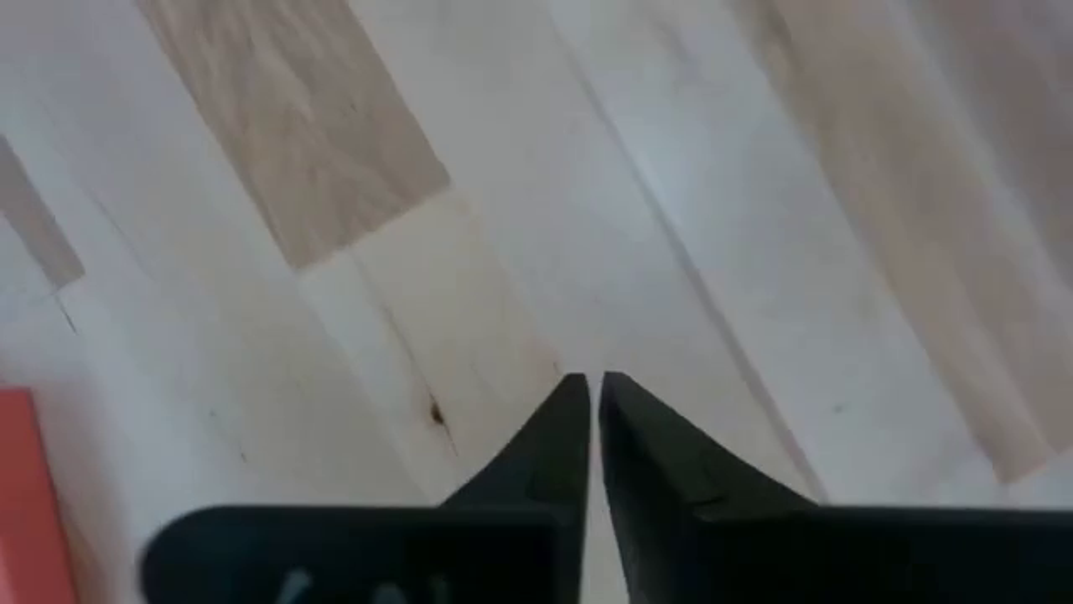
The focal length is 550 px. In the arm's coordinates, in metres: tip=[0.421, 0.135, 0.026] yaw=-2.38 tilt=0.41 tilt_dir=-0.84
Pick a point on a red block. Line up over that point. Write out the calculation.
Red block: pixel (36, 564)
Going straight down, the gripper lands at: (581, 381)
Error right in the image ≈ -0.126 m
Error up in the image ≈ -0.040 m
Image right, in the arm's axes = (cos(yaw), sin(yaw)) = (cos(-2.38), sin(-2.38)) = (-0.724, -0.690)
Image up, in the arm's axes = (-sin(yaw), cos(yaw)) = (0.690, -0.724)
Move = error right · image right + error up · image up = -0.126 · (-0.724, -0.690) + (-0.040) · (0.690, -0.724) = (0.064, 0.116) m
New position = tip + move = (0.421, 0.135) + (0.064, 0.116) = (0.485, 0.251) m
Distance to move = √(0.064² + 0.116²) = 0.132 m
Lined up already (within 0.02 m)? 0.132 ≥ 0.02, so no
